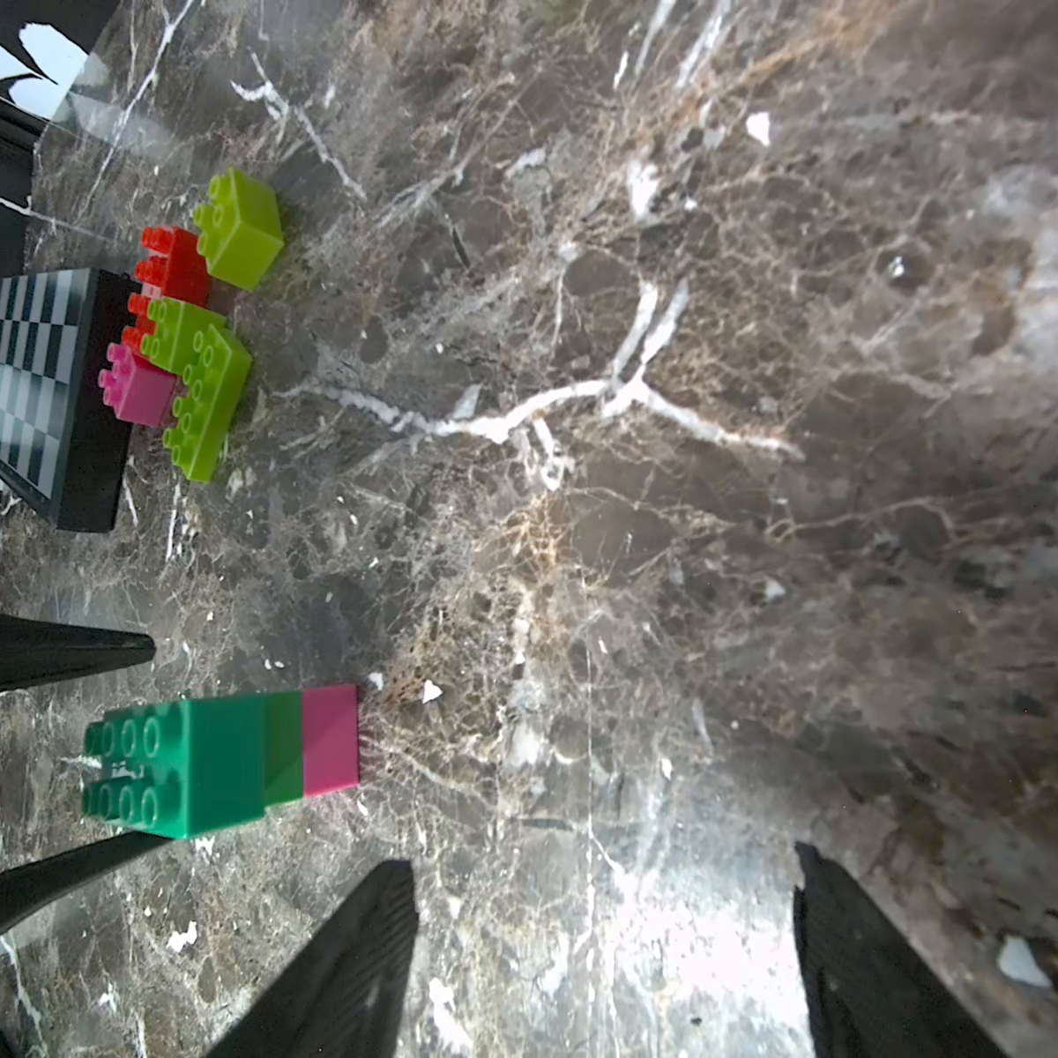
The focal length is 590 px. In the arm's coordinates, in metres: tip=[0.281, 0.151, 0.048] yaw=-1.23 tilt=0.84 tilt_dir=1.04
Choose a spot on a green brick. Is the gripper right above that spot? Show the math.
Green brick: pixel (239, 244)
Spot straight below the gripper: (712, 821)
Offset right in the image ≈ -0.209 m
Offset up in the image ≈ 0.194 m
Image right, in the arm's axes = (cos(yaw), sin(yaw)) = (cos(-1.23), sin(-1.23)) = (0.334, -0.942)
Image up, in the arm's axes = (-sin(yaw), cos(yaw)) = (0.942, 0.334)
Move = offset right × image right + offset up × image up = -0.209 × (0.334, -0.942) + 0.194 × (0.942, 0.334) = (0.113, 0.262) m
New position = tip + move = (0.281, 0.151) + (0.113, 0.262) = (0.394, 0.413) m
Distance to move = √(0.113² + 0.262²) = 0.285 m
Lined up (within 0.02 m)? 0.285 ≥ 0.02, so no
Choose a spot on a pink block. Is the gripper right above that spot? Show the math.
Pink block: pixel (333, 703)
Spot straight below the gripper: (712, 821)
Offset right in the image ≈ -0.130 m
Offset up in the image ≈ 0.016 m
Image right, in the arm's axes = (cos(yaw), sin(yaw)) = (cos(-1.23), sin(-1.23)) = (0.334, -0.942)
Image up, in the arm's axes = (-sin(yaw), cos(yaw)) = (0.942, 0.334)
Move = offset right × image right + offset up × image up = -0.130 × (0.334, -0.942) + 0.016 × (0.942, 0.334) = (-0.028, 0.128) m
New position = tip + move = (0.281, 0.151) + (-0.028, 0.128) = (0.253, 0.279) m
Distance to move = √((-0.028)² + 0.128²) = 0.131 m
Lined up (within 0.02 m)? 0.131 ≥ 0.02, so no
